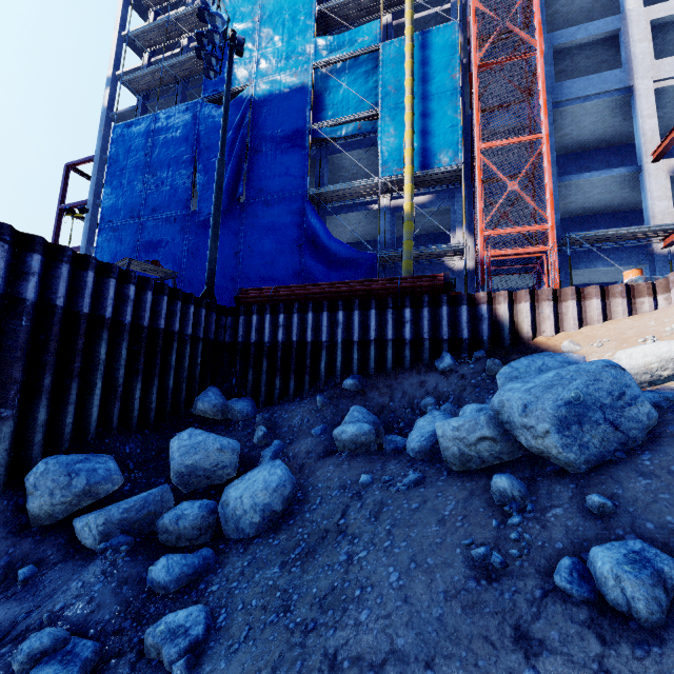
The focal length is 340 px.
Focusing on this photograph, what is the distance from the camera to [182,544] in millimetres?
5266

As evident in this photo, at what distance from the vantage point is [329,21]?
2112 centimetres

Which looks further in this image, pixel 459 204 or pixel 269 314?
pixel 459 204

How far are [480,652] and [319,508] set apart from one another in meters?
3.02

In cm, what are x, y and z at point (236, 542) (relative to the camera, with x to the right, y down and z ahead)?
(-155, 316, 518)

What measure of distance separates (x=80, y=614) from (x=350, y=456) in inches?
165

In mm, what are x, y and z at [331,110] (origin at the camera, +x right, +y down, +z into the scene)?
(-334, -13069, 19406)

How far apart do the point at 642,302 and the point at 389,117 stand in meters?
15.1

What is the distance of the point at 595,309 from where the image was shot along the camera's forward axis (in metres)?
8.09

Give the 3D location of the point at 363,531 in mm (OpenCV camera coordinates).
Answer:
(334, 2417, 4191)

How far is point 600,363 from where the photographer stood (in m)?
4.02

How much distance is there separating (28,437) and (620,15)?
92.3 feet

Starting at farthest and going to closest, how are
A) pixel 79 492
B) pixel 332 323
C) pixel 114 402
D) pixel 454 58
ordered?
1. pixel 454 58
2. pixel 332 323
3. pixel 114 402
4. pixel 79 492

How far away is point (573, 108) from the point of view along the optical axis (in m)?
16.9

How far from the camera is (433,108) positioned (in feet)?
55.2

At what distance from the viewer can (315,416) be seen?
8.71 metres

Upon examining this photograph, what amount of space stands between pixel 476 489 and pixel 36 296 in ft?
26.6

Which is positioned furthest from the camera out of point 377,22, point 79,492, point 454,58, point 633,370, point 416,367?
point 377,22

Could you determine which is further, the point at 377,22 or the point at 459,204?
the point at 377,22

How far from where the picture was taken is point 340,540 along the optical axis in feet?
14.0

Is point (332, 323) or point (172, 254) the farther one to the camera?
point (172, 254)

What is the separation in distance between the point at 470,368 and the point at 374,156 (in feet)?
56.5

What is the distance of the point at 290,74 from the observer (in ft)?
66.1
